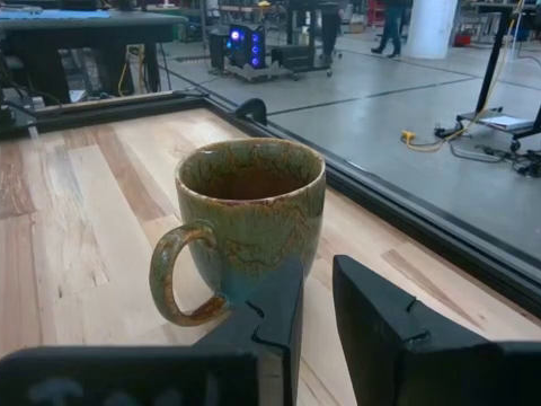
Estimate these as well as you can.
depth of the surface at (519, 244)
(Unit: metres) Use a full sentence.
The camera's distance to the surface at (519, 244) comes out to 1.8 metres.
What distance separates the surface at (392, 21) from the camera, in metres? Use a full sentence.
The surface at (392, 21) has a depth from the camera of 5.8 metres.
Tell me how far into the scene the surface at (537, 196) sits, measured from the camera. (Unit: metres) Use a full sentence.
Measured from the camera, the surface at (537, 196) is 2.3 metres away.
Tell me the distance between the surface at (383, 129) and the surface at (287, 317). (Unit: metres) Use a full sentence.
The segment joining the surface at (383, 129) and the surface at (287, 317) has a length of 3.6 metres.
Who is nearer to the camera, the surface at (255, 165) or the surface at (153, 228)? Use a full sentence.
Looking at the surface at (255, 165) and the surface at (153, 228), what sits nearer the lens is the surface at (255, 165).
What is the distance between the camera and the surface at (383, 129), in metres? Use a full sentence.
Measured from the camera, the surface at (383, 129) is 3.4 metres away.
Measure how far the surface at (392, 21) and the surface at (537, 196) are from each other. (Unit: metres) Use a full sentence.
The estimated distance from the surface at (537, 196) to the surface at (392, 21) is 4.6 metres.
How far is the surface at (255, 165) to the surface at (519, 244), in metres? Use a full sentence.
The segment joining the surface at (255, 165) and the surface at (519, 244) has a length of 2.0 metres.
